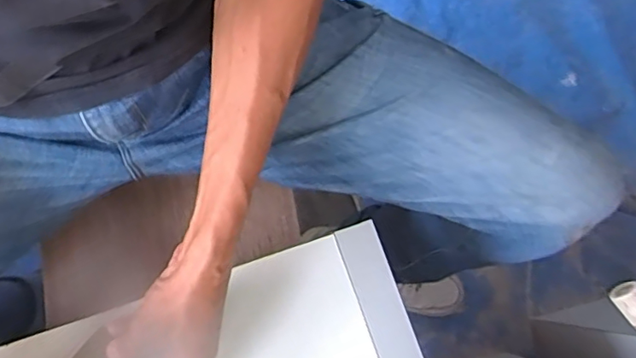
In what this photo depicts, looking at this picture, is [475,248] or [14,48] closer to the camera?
[14,48]

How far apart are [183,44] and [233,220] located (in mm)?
128

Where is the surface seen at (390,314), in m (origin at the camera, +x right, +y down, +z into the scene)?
(0.059, 0.115, 0.485)

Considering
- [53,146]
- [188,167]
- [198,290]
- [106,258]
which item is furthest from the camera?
[106,258]

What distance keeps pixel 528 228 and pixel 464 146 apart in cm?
11.9

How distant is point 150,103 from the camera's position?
1.238ft

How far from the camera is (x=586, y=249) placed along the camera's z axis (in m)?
1.045

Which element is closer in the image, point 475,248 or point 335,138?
point 335,138

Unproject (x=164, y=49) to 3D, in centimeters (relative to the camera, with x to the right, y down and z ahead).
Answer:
(-10.6, -8.9, 35.9)

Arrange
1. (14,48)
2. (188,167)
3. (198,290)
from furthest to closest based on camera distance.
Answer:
(188,167) → (198,290) → (14,48)

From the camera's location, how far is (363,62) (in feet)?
1.458

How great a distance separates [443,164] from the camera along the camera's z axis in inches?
19.16

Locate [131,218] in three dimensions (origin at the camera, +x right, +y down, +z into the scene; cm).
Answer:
(-18.3, 3.9, 51.5)

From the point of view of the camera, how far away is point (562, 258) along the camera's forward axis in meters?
1.030

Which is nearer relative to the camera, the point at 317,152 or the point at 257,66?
the point at 257,66

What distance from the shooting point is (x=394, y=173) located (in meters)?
0.488

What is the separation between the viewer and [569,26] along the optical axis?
1.119 metres

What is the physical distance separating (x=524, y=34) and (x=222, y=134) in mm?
909

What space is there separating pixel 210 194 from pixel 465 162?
9.16 inches

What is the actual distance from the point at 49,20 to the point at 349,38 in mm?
238

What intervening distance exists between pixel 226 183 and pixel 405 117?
17.6cm

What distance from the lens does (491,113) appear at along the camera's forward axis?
480 mm

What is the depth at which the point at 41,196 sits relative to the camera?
0.433 metres
